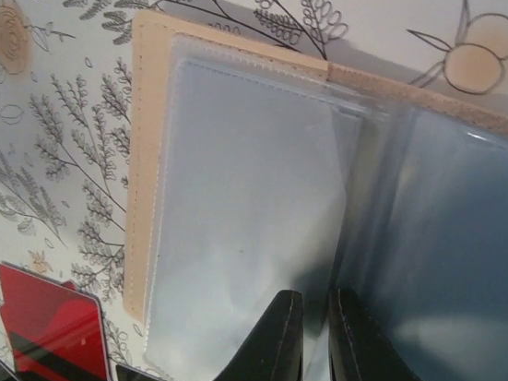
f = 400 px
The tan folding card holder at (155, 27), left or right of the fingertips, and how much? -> left: 5 cm
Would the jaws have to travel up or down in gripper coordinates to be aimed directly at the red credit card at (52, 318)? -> down
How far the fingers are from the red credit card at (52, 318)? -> approximately 15 cm
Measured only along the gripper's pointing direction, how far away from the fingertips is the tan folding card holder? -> approximately 5 cm
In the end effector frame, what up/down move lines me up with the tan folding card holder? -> up: 6 cm
